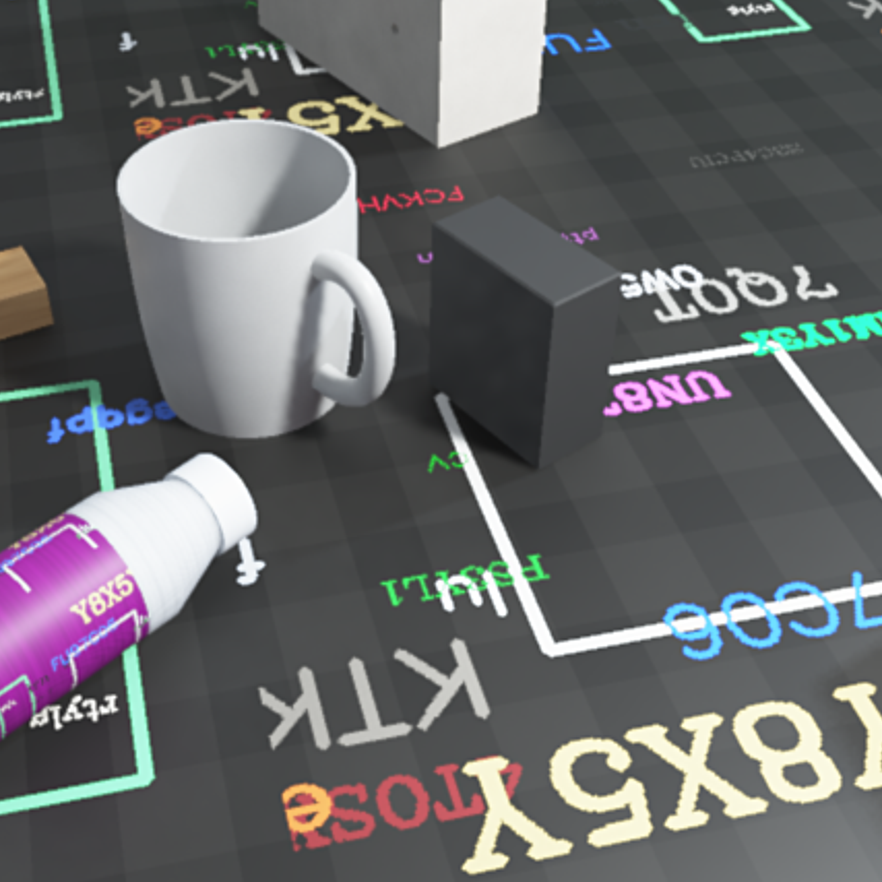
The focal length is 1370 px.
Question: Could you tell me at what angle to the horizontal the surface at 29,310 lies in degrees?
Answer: around 90°

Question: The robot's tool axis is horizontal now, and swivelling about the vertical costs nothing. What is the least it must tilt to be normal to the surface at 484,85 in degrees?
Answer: around 0°

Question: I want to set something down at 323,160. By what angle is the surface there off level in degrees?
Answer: around 90°

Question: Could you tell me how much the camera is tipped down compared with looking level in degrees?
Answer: around 41°

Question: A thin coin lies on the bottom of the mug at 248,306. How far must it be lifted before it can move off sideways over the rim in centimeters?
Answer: around 8.4cm

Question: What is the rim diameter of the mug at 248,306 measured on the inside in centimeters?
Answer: around 7.6cm

